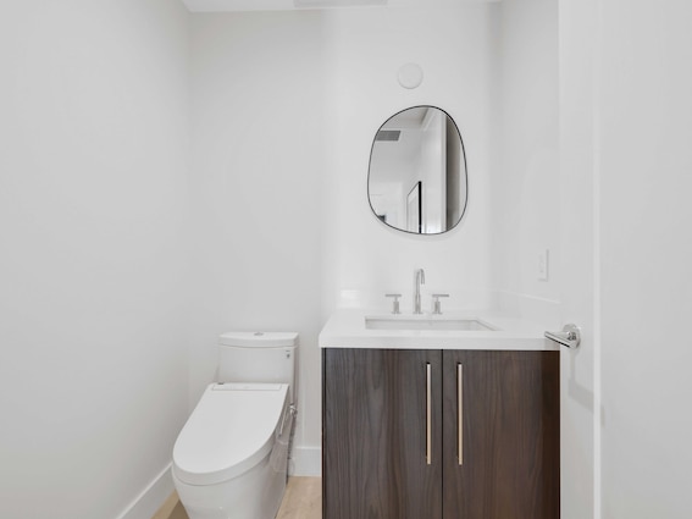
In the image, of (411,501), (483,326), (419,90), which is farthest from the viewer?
(419,90)

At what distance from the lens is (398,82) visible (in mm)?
2043

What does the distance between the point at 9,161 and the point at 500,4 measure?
2.13m

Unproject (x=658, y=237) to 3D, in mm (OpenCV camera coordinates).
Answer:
(531, -37, 702)

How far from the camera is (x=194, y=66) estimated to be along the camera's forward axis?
2122 mm

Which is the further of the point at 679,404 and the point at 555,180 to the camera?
the point at 555,180

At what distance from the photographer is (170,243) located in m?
1.92

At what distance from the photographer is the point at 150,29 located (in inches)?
69.7

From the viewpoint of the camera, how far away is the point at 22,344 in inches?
44.0

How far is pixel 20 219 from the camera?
1113mm

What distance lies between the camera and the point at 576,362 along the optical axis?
38.6 inches

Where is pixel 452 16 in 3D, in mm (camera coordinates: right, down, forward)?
(524, -1201, 2025)

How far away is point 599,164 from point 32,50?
4.97ft

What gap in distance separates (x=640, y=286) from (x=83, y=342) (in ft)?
5.08

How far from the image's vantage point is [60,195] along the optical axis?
1.26 meters

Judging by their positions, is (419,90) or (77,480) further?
(419,90)

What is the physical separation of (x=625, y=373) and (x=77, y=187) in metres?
1.58

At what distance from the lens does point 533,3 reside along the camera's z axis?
1620mm

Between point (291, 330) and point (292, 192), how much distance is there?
0.71 meters

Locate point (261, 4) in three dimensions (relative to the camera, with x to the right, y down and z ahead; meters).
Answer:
(-0.42, -1.27, 2.03)

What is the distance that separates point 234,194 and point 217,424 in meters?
1.11

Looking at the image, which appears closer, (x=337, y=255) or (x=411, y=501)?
(x=411, y=501)

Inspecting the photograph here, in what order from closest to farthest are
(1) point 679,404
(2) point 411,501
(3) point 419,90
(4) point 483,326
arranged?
(1) point 679,404
(2) point 411,501
(4) point 483,326
(3) point 419,90
